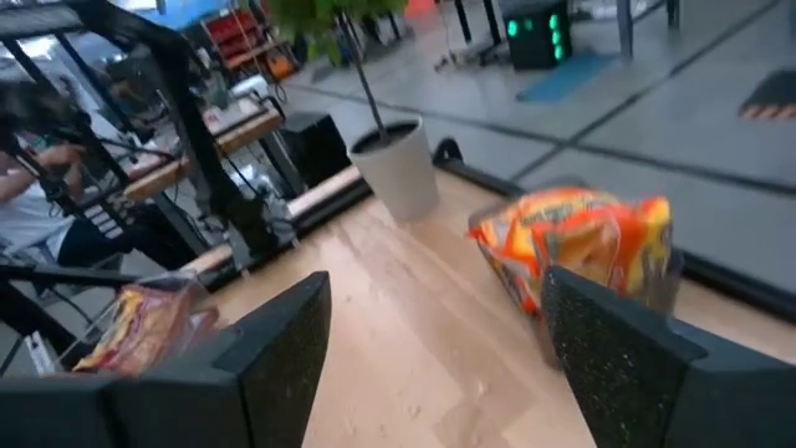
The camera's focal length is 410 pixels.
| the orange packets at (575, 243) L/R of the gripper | right |
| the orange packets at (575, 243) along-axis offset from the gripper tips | 0.183 m |
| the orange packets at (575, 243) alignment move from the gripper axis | right 0.123 m / down 0.065 m |
